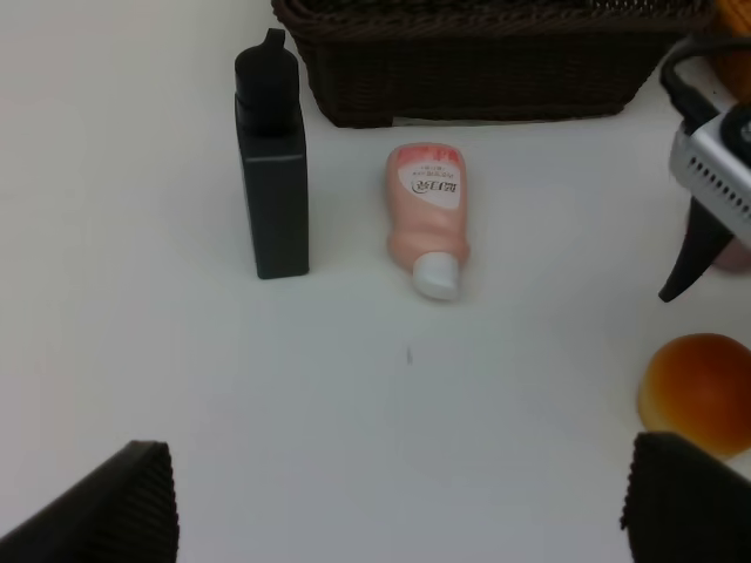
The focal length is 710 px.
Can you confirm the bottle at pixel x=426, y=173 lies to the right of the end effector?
Yes
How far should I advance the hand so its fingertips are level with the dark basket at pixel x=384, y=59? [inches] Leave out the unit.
15.4
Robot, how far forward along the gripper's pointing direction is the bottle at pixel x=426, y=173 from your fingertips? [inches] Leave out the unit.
14.0
